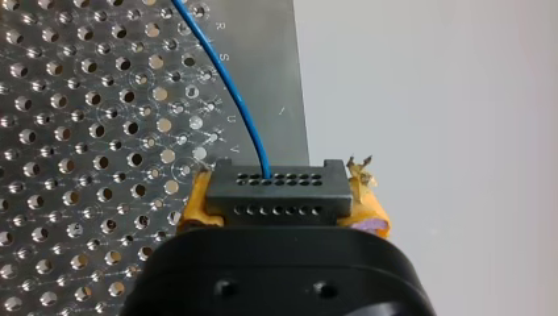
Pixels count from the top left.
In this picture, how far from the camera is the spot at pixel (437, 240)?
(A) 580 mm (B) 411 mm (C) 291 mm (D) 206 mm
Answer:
C
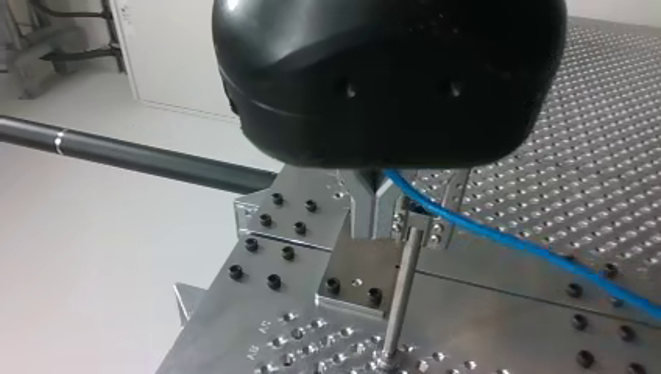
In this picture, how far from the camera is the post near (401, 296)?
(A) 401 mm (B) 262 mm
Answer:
B
